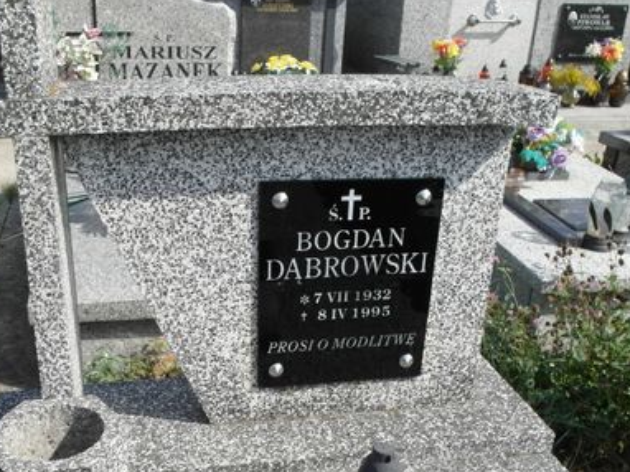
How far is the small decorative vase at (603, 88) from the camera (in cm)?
685.3
